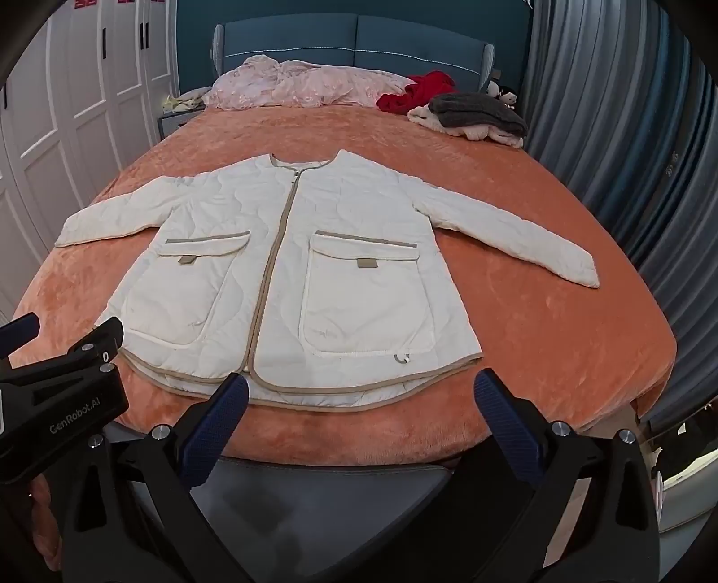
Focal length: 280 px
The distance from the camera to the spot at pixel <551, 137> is 126.5 cm.
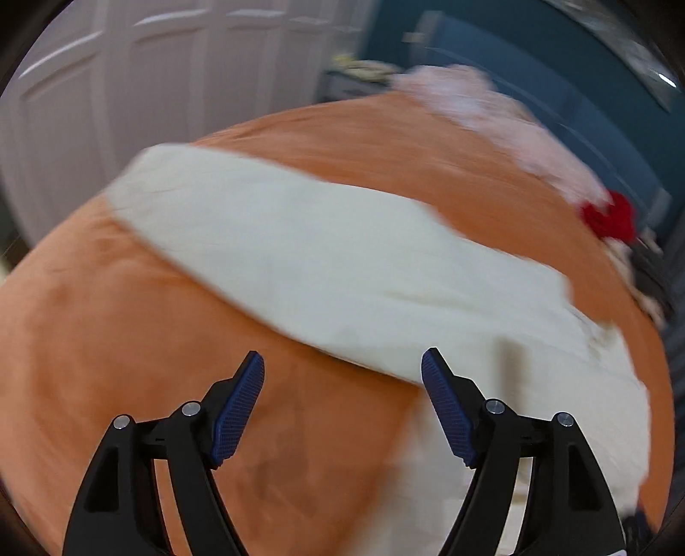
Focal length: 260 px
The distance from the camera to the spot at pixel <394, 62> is 120.7 cm.
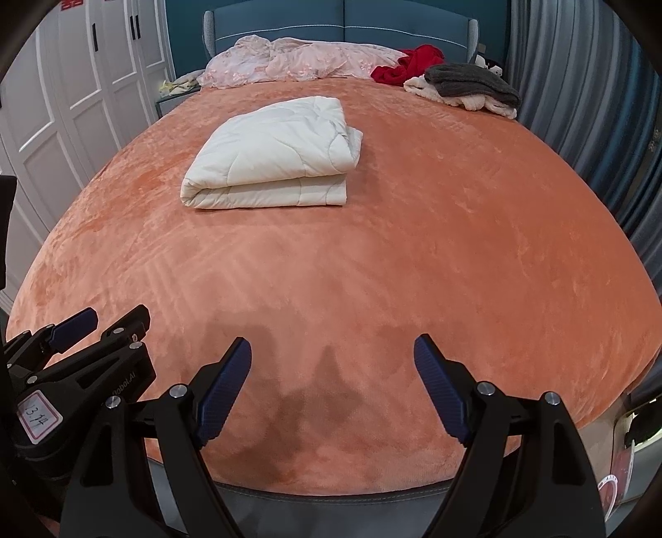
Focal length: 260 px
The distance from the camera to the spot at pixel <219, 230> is 33.5 cm.
